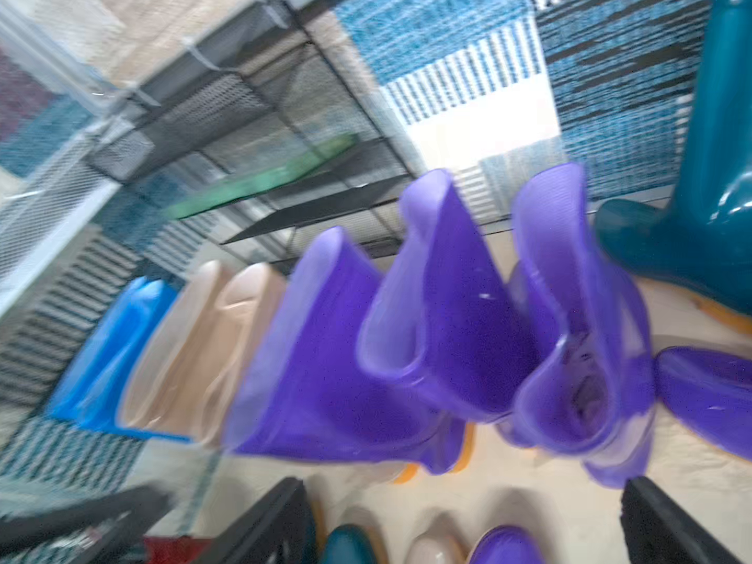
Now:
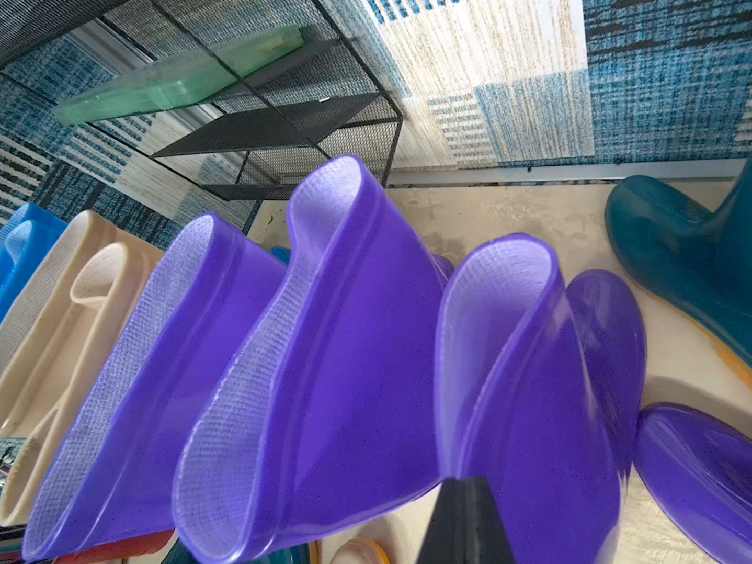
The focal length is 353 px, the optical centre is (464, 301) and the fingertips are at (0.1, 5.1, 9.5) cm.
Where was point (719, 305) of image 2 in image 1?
[689, 263]
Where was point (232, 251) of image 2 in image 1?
[350, 256]
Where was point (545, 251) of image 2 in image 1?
[571, 183]
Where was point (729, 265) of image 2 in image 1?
[688, 229]
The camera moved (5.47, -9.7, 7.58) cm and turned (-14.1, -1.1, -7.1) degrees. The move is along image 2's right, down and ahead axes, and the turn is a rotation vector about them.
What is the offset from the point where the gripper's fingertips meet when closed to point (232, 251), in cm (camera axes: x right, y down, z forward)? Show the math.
Same point in image 1: (350, 256)
Lens distortion: small
With the camera's turn undone = (350, 256) rotated by (14.1, 1.1, 7.1) degrees = (362, 149)
Disparity in x = 362 − 232 = 130 px
Pixels from centre = 362 − 464 = -102 px
Depth = (focal length × move right − pixels from centre × move ahead) / disparity = (353 × 5.47 − (-102) × 7.58) / 130 = (1930.91 − (-773.16)) / 130 = 2704.07 / 130 = 20.8 cm
Right of the camera ≈ -13.7 cm
Down from the camera ≈ -2.7 cm
Offset = (right, down, depth) − fingertips = (-13.7, -2.7, 20.8) − (0.1, 5.1, 9.5) = (-13.8, -7.8, 11.3) cm
Would the fingertips close on that exact spot? no
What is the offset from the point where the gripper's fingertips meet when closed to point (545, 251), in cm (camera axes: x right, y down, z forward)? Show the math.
Same point in image 1: (571, 183)
Lens distortion: small, but non-square pixels can throw off triangulation
Estimated depth ≈ 12.4 cm
Right of the camera ≈ 2.8 cm
Down from the camera ≈ -1.6 cm
Offset = (right, down, depth) − fingertips = (2.8, -1.6, 12.4) − (0.1, 5.1, 9.5) = (2.7, -6.7, 2.9) cm
Would the fingertips close on that exact spot? no
